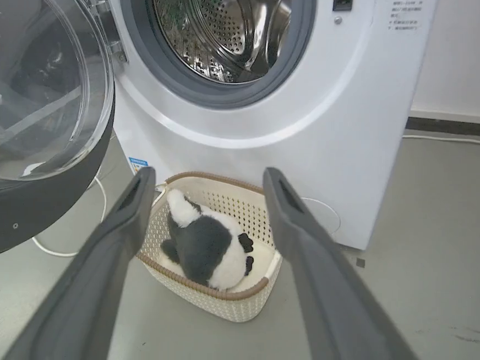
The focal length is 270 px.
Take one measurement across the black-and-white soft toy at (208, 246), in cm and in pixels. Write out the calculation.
Actual size: about 19.5 cm
Edges: (168, 226), (251, 268)
Size in the image = sqrt((251 - 168)^2 + (268 - 226)^2) = 93 px
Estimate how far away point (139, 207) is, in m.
0.090
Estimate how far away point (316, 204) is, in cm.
51.8
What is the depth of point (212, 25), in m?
0.738
